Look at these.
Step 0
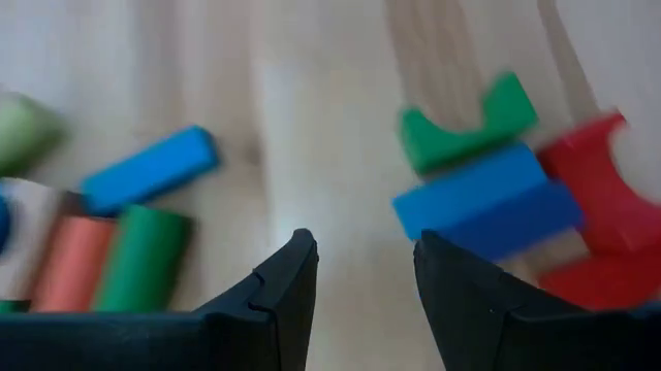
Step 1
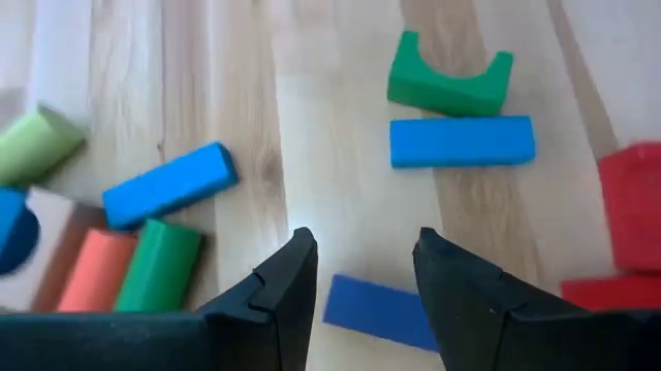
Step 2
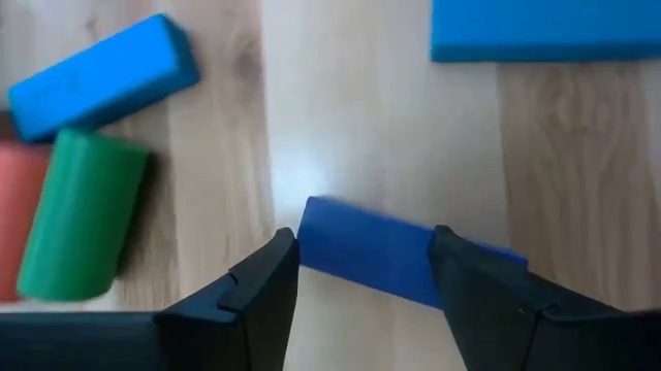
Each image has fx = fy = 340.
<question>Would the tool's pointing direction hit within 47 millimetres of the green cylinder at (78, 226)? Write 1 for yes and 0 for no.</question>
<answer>0</answer>
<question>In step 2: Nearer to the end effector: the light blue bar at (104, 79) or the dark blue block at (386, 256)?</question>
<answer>The dark blue block.</answer>
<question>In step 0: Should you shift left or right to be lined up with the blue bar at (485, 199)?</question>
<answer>Right.</answer>
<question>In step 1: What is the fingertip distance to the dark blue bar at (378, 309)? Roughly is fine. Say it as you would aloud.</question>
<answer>Seventy-four millimetres.</answer>
